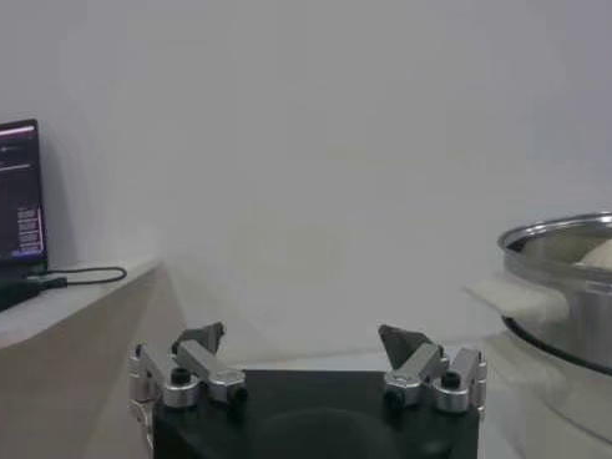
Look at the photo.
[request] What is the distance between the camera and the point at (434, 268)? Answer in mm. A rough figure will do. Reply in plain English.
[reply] The photo places the point at (434, 268) at a depth of 685 mm.
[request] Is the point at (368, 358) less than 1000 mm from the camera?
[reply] yes
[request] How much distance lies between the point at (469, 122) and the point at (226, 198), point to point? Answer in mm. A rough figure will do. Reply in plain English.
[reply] Taking depth into account, the point at (469, 122) and the point at (226, 198) are 412 mm apart.
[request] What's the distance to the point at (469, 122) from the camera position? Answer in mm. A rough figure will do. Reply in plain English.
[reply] From the viewpoint of this photo, the point at (469, 122) is 655 mm away.
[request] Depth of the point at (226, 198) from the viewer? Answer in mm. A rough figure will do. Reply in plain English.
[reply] Along the camera's viewing axis, the point at (226, 198) is 697 mm out.
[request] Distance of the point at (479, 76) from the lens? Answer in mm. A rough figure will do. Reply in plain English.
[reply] Seen from the camera, the point at (479, 76) lies at a depth of 647 mm.
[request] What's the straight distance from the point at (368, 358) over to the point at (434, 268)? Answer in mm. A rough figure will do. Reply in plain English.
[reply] The point at (368, 358) and the point at (434, 268) are 183 mm apart.
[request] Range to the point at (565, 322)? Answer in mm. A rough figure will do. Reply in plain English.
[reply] The range from the camera to the point at (565, 322) is 314 mm.
